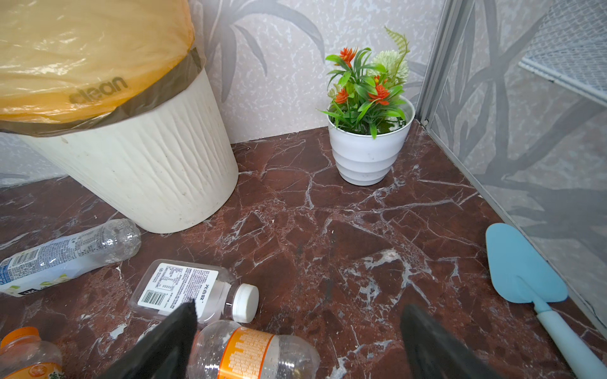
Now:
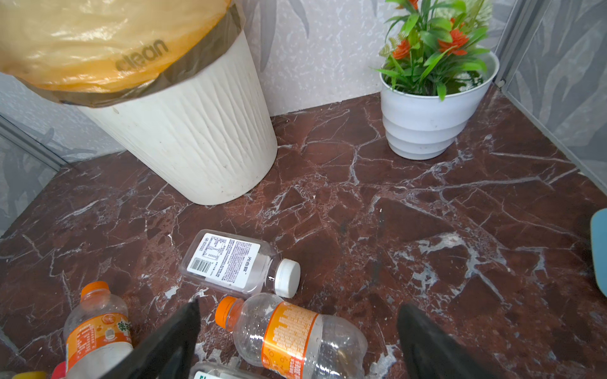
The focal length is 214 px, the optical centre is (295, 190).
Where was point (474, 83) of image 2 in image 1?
[400, 125]
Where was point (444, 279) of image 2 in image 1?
[385, 291]
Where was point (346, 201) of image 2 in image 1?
[303, 224]
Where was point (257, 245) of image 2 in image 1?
[215, 272]
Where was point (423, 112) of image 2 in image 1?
[362, 147]
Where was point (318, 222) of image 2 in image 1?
[276, 245]
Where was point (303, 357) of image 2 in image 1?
[259, 378]
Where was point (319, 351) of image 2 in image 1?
[274, 370]
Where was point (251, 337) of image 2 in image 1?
[206, 367]
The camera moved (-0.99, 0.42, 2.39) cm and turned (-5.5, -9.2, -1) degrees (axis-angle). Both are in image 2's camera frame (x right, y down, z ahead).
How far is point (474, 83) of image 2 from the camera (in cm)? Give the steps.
Same point in image 1: (400, 125)
Lens distortion: small, but non-square pixels can throw off triangulation
Estimated depth ≈ 27.5 cm
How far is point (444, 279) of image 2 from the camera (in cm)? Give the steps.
Same point in image 1: (385, 291)
Lens distortion: small, but non-square pixels can throw off triangulation
Estimated depth ≈ 23.9 cm
